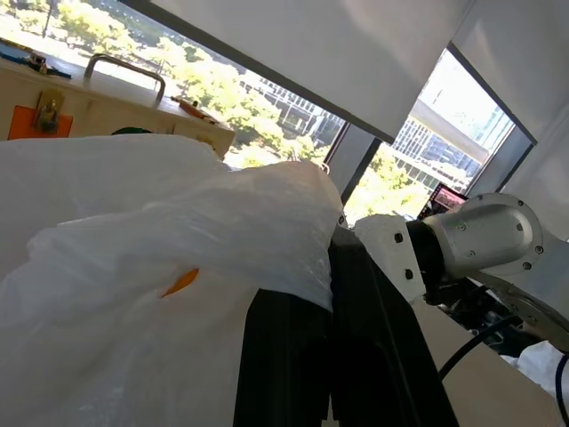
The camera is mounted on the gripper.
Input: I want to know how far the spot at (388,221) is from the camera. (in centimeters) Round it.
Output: 25 cm
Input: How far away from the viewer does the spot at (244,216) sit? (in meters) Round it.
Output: 0.07 m
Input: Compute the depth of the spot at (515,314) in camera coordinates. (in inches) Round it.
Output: 11 in
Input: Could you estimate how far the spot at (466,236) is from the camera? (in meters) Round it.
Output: 0.24 m
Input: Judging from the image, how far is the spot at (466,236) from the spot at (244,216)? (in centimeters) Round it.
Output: 22 cm
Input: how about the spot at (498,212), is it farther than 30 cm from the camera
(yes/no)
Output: No
